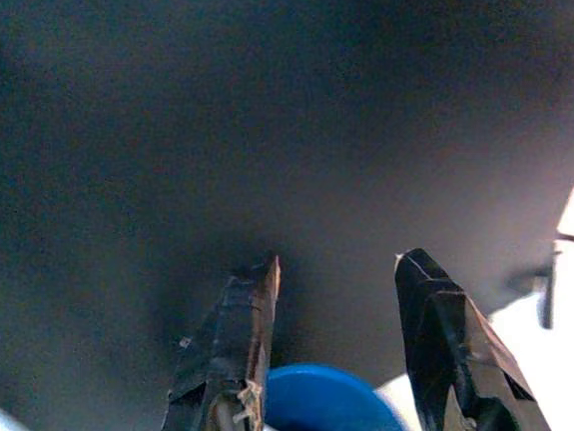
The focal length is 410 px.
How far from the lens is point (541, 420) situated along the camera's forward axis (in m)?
0.059

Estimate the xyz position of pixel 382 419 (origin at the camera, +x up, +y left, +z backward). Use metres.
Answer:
(-0.267, -0.126, -0.523)

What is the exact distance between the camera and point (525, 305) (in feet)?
2.867

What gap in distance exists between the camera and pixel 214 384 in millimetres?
64

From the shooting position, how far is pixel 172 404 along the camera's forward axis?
0.064m

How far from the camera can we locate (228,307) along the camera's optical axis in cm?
7.6

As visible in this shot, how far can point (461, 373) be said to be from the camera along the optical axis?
0.214 ft

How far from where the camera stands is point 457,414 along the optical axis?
6.6 cm

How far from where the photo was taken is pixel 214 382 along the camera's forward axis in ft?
0.209

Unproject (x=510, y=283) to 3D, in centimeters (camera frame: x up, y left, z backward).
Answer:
(-15.0, -49.4, -87.6)

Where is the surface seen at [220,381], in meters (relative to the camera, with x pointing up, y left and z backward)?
(-0.026, 0.010, -0.064)

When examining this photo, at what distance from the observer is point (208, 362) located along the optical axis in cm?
6.5
